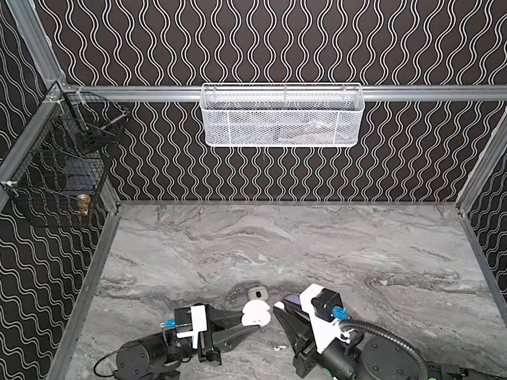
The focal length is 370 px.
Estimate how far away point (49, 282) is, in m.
0.920
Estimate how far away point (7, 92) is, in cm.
76.9
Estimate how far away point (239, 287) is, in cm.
102.0
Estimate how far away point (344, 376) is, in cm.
49.2
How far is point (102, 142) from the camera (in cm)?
92.4
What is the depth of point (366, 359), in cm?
42.4
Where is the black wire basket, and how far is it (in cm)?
(55, 176), 95.2 cm
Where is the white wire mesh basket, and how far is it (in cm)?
(234, 115), 103.9 cm
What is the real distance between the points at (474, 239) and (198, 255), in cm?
89.1
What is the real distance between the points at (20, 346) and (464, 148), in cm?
127.5
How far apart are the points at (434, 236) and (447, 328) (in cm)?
32.0
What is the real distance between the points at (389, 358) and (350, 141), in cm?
63.5
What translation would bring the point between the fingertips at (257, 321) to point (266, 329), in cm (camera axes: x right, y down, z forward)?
1.5, 1.4, 0.2
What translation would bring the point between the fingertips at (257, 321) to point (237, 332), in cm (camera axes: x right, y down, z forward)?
-3.2, 1.4, -1.8
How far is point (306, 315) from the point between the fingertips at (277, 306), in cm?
10.5
